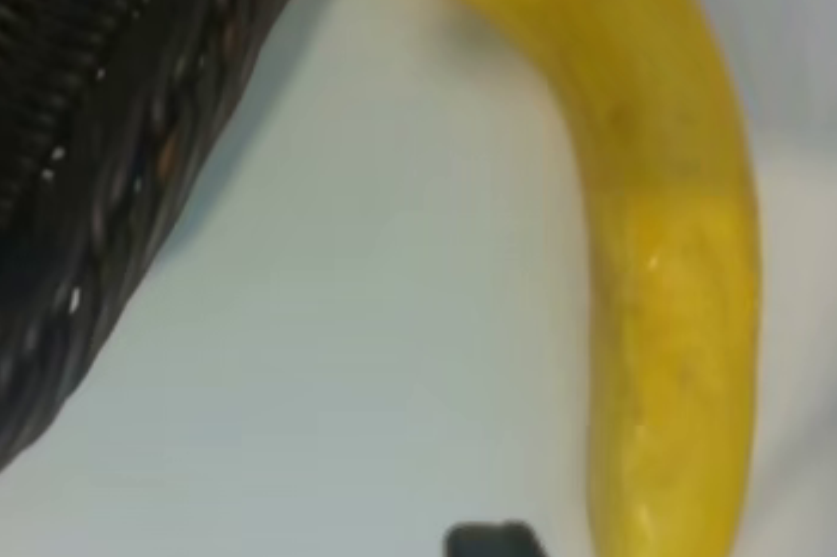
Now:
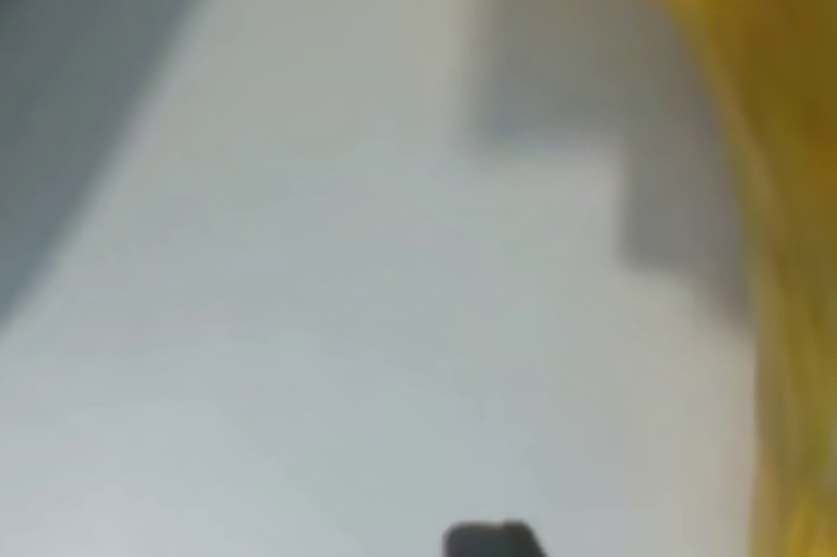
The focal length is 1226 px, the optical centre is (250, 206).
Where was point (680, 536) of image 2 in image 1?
[554, 345]
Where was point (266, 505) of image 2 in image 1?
[360, 332]
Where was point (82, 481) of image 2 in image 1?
[268, 322]
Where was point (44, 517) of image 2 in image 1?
[249, 340]
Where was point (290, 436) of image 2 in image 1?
[370, 300]
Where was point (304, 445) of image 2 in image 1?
[377, 305]
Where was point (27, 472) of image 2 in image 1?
[241, 317]
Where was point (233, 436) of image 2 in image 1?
[342, 300]
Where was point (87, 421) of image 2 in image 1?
[270, 293]
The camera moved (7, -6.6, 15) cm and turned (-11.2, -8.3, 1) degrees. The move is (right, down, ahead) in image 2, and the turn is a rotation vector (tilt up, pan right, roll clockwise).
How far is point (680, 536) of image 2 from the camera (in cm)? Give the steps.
Match in image 1: (554, 345)
Lens distortion: small
Without the rotation = (554, 345) rotated by (11.2, 8.3, -1) degrees = (751, 98)
Parallax in y = 98 − 536 = -438 px
Pixels from centre = 98 − 206 = -108 px
Depth = (focal length × move down − pixels from centre × move ahead) ÷ parallax = (1226 × (-6.6) − (-108) × 15) ÷ (-438) = (-8091.6 − (-1620)) ÷ (-438) = -6471.6 ÷ (-438) = 14.8 cm
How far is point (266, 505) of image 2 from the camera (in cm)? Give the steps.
Match in image 1: (360, 332)
Lens distortion: small
Without the rotation = (360, 332) rotated by (11.2, 8.3, -1) degrees = (543, 88)
Parallax in y = 88 − 505 = -417 px
Pixels from centre = 88 − 206 = -118 px
Depth = (focal length × move down − pixels from centre × move ahead) ÷ parallax = (1226 × (-6.6) − (-118) × 15) ÷ (-417) = (-8091.6 − (-1770)) ÷ (-417) = -6321.6 ÷ (-417) = 15.2 cm
